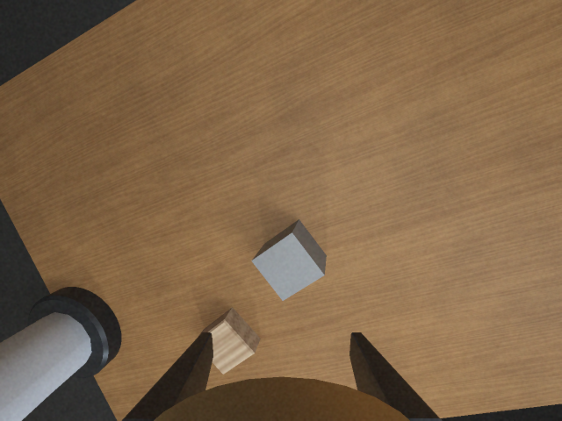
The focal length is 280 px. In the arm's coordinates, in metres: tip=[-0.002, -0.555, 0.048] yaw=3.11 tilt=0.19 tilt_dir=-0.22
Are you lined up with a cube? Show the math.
Cube: pixel (291, 260)
Spot straight below the gripper: (299, 281)
Error right in the picture ≈ -0.005 m
Error up in the picture ≈ 0.015 m
Picture right, in the arm's axes = (cos(yaw), sin(yaw)) = (cos(3.11), sin(3.11)) = (-1.000, 0.032)
Picture up, in the arm's axes = (-sin(yaw), cos(yaw)) = (-0.032, -1.000)
Move = error right × picture right + error up × picture up = -0.005 × (-1.000, 0.032) + 0.015 × (-0.032, -1.000) = (0.005, -0.015) m
Goal = tip + move = (-0.002, -0.555) + (0.005, -0.015) = (0.003, -0.570) m
Length of the move = √(0.005² + (-0.015)²) = 0.016 m
Lined up (within 0.02 m)? 0.016 < 0.02, so yes
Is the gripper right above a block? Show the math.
Block: pixel (231, 340)
Spot straight below the gripper: (299, 281)
Error right in the picture ≈ -0.057 m
Error up in the picture ≈ -0.066 m
Picture right, in the arm's axes = (cos(yaw), sin(yaw)) = (cos(3.11), sin(3.11)) = (-1.000, 0.032)
Picture up, in the arm's axes = (-sin(yaw), cos(yaw)) = (-0.032, -1.000)
Move = error right × picture right + error up × picture up = -0.057 × (-1.000, 0.032) + (-0.066) × (-0.032, -1.000) = (0.059, 0.064) m
Goal = tip + move = (-0.002, -0.555) + (0.059, 0.064) = (0.057, -0.491) m
Length of the move = √(0.059² + 0.064²) = 0.087 m
Lined up (within 0.02 m)? 0.087 ≥ 0.02, so no
